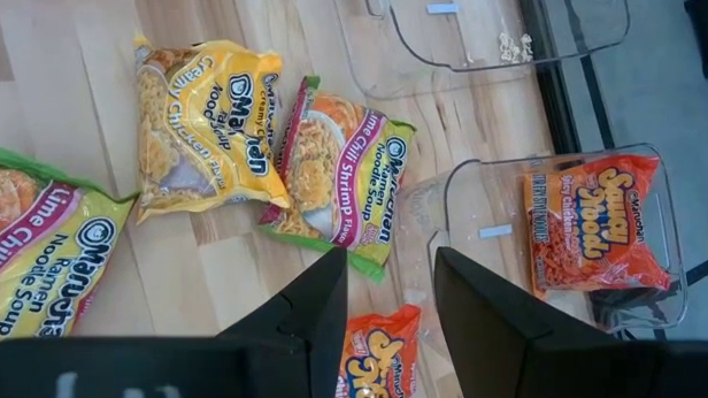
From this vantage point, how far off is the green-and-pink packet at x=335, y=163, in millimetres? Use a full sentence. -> Relative to the camera, the green-and-pink packet at x=335, y=163 sits at a depth of 303 mm.
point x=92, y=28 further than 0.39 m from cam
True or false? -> false
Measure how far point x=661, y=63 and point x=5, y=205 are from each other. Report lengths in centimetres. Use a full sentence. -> The direct distance between point x=661, y=63 and point x=5, y=205 works out to 239.5 cm.
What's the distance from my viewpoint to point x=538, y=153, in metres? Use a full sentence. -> The z-distance from the camera to point x=538, y=153 is 0.431 m.
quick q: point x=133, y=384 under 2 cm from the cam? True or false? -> false
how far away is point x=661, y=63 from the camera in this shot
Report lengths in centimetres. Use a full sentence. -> The depth of point x=661, y=63 is 176.5 cm.
